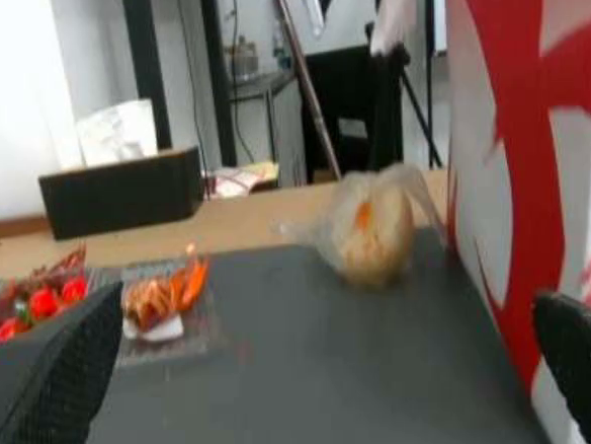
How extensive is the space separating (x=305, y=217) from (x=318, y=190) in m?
0.119

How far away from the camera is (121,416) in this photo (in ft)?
1.115

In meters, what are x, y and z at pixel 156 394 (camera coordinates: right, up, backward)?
(-0.103, -0.096, -0.356)

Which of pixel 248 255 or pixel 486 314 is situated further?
pixel 248 255

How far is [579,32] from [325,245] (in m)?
0.281

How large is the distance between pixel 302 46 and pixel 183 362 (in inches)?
98.10

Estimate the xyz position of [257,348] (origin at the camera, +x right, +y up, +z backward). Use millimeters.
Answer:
(-31, -77, -393)

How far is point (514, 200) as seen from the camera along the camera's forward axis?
0.906ft

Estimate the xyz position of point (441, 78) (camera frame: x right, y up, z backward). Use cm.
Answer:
(76.2, 55.6, -263.9)

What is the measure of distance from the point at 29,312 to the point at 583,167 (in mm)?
456

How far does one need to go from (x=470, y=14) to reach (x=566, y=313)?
23.8 cm

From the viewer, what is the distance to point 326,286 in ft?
1.536

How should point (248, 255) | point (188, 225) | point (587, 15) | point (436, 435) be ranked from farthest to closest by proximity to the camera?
point (188, 225) > point (248, 255) > point (436, 435) > point (587, 15)

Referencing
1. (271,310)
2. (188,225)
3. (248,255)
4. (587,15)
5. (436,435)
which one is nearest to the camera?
(587,15)

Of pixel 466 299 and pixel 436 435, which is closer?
pixel 436 435

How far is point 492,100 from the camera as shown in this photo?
29.3 centimetres

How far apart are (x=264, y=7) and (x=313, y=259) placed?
7.611 ft

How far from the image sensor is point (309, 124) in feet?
9.057

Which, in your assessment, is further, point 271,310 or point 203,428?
point 271,310

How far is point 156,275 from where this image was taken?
55.0 centimetres

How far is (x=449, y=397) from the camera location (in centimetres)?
30.7

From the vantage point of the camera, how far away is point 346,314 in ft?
1.365

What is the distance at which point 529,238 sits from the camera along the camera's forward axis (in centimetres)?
26.3
